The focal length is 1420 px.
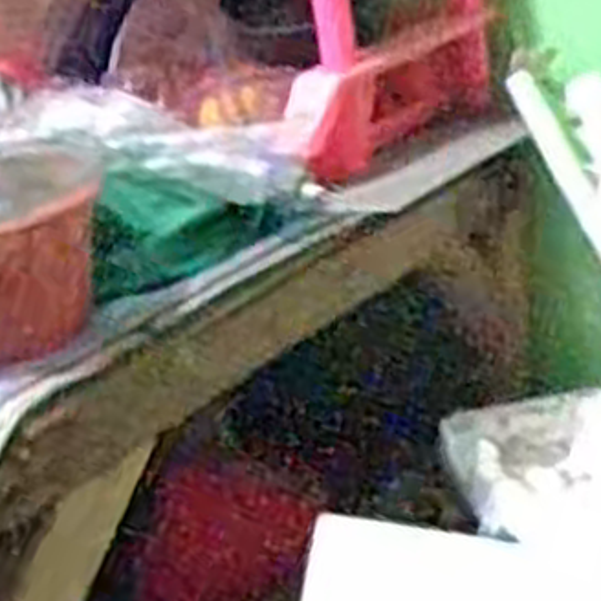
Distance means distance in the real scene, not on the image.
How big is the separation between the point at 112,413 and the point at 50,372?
63 millimetres

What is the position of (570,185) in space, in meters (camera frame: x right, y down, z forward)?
(0.231, -0.098, 1.197)

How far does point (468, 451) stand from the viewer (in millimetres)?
1248

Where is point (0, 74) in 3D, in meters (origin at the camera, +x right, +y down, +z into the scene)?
(-0.253, -0.193, 1.238)

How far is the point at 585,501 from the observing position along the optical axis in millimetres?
1215

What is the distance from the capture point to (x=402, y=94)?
1173 millimetres

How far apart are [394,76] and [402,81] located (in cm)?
1.1

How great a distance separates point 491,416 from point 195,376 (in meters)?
0.401

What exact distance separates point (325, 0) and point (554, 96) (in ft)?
0.811

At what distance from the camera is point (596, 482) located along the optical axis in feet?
4.043

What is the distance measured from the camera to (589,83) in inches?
49.04

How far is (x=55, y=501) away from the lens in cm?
87.1

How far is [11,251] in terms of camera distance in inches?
33.04

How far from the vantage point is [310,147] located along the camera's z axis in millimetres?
1055

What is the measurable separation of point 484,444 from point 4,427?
55.7 cm

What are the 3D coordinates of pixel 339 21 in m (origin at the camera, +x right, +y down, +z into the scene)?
(0.031, -0.216, 1.094)

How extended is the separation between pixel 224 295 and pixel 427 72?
325 millimetres

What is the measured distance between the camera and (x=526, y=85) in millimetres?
1231
